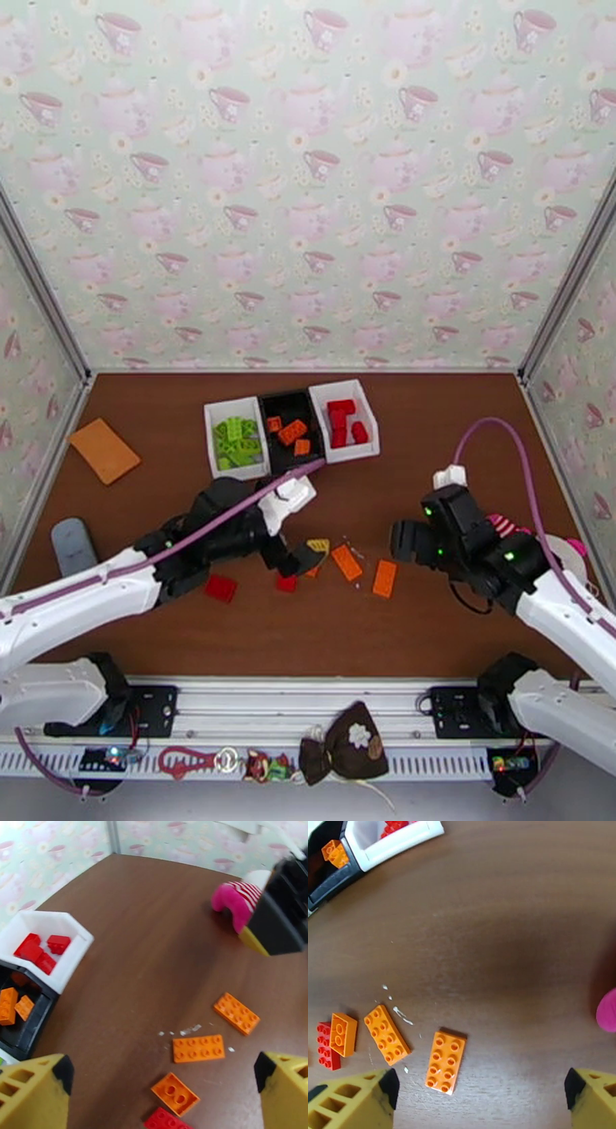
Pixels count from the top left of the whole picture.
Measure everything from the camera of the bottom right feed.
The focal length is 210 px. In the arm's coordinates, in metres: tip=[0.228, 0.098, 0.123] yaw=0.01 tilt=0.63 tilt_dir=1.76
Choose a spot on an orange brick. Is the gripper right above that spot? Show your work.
Orange brick: at (445, 1063)
Spot straight below the gripper: (504, 1044)
Offset right in the image ≈ -0.058 m
Offset up in the image ≈ -0.019 m
Image right, in the arm's axes = (cos(yaw), sin(yaw)) = (cos(0.01), sin(0.01)) = (1.000, 0.010)
Image up, in the arm's axes = (-sin(yaw), cos(yaw)) = (-0.010, 1.000)
Move = offset right * image right + offset up * image up = -0.058 * (1.000, 0.010) + (-0.019) * (-0.010, 1.000) = (-0.058, -0.020) m
New position = tip + move = (0.228, 0.098) + (-0.058, -0.020) = (0.170, 0.078) m
Distance to move = sqrt((-0.058)^2 + (-0.020)^2) = 0.061 m
Lined up (within 0.02 m)? 0.061 >= 0.02, so no
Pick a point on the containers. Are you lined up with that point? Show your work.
Containers: at (393, 842)
Spot straight below the gripper: (504, 1044)
Offset right in the image ≈ -0.130 m
Offset up in the image ≈ 0.233 m
Image right, in the arm's axes = (cos(yaw), sin(yaw)) = (cos(0.01), sin(0.01)) = (1.000, 0.010)
Image up, in the arm's axes = (-sin(yaw), cos(yaw)) = (-0.010, 1.000)
Move = offset right * image right + offset up * image up = -0.130 * (1.000, 0.010) + 0.233 * (-0.010, 1.000) = (-0.132, 0.232) m
New position = tip + move = (0.228, 0.098) + (-0.132, 0.232) = (0.096, 0.330) m
Distance to move = sqrt((-0.132)^2 + 0.232^2) = 0.267 m
Lined up (within 0.02 m)? 0.267 >= 0.02, so no
